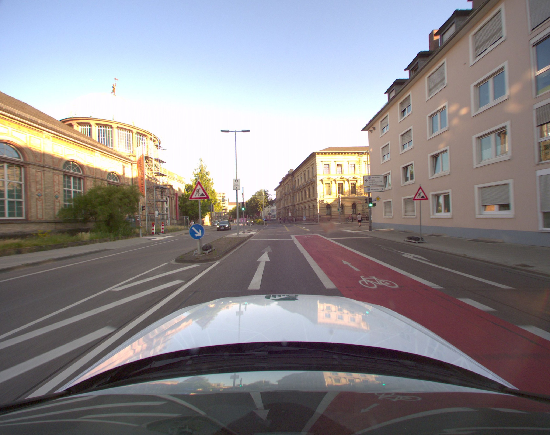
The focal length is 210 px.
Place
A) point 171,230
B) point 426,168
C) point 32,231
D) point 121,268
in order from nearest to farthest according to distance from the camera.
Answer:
point 121,268, point 426,168, point 32,231, point 171,230

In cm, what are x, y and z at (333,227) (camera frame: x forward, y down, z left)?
(2779, 154, -735)

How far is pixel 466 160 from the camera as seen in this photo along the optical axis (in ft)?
37.4

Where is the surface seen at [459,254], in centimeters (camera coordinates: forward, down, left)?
(775, 144, -679)

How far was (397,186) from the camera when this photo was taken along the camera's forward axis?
59.3 ft

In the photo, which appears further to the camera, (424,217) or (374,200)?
(374,200)

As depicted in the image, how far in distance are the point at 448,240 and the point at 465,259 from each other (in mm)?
4778

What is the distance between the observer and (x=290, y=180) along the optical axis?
70.7 metres

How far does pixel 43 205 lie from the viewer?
17.5 meters

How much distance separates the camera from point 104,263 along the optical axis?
806 cm

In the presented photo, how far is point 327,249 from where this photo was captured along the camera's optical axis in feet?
32.0

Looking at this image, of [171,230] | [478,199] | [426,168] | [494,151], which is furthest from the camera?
[171,230]

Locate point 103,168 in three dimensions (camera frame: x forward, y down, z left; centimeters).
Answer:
(2381, -544, 2028)

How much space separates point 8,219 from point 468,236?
101 feet

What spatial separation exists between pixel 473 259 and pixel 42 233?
2805 centimetres

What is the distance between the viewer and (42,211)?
17418mm

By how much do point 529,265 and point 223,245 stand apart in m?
11.1

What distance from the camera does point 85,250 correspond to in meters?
12.3

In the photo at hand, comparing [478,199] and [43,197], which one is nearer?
[478,199]

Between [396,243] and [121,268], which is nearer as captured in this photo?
[121,268]

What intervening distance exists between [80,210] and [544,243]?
2953 centimetres

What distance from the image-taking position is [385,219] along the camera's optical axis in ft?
66.7

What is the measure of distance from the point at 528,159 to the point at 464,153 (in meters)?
3.11
